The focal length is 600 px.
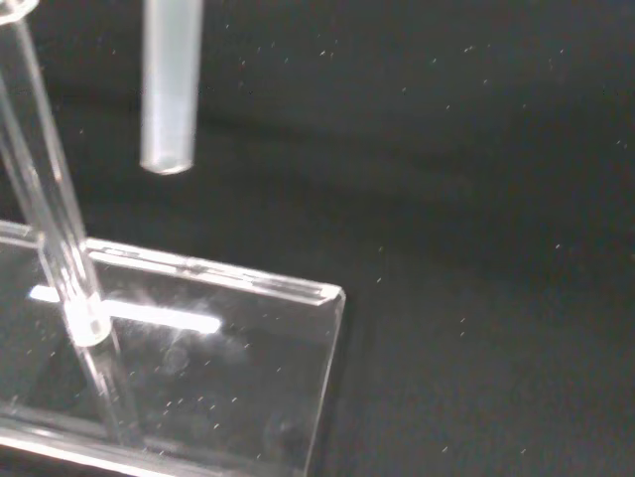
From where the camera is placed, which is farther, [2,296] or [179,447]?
[2,296]

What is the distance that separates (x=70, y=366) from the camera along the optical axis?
24.2 cm

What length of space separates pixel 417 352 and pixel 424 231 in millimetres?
75

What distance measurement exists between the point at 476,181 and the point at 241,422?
19.3cm

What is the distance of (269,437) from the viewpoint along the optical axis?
227 millimetres

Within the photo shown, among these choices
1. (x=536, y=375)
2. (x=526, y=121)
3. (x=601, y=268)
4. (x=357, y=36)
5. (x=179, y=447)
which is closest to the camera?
(x=179, y=447)

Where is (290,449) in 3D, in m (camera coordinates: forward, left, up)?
(0.224, 0.011, -0.077)

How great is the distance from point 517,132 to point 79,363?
0.281 meters

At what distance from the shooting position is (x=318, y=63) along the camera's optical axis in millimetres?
418

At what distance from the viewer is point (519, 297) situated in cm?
28.7

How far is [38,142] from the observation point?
0.593 feet

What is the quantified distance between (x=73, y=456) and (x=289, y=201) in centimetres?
15.9

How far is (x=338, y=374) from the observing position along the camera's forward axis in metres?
0.251

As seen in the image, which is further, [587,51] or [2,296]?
[587,51]

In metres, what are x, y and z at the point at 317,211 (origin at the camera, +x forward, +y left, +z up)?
(0.318, 0.001, 0.015)

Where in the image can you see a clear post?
(60,238)

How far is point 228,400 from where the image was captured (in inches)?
9.29

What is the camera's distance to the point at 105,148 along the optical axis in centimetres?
34.0
